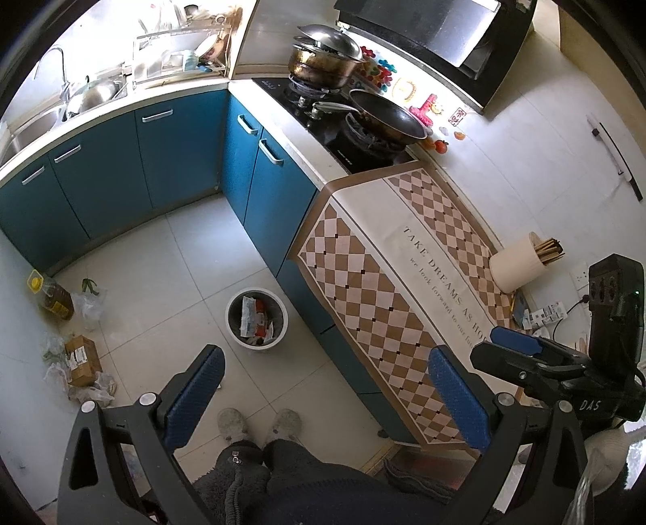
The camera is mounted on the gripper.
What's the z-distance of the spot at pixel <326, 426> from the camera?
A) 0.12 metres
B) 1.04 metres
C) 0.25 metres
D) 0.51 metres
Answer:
B) 1.04 metres
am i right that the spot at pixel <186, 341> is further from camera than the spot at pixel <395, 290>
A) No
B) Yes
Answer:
B) Yes
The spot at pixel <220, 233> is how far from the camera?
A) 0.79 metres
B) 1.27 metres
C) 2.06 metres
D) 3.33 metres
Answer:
B) 1.27 metres
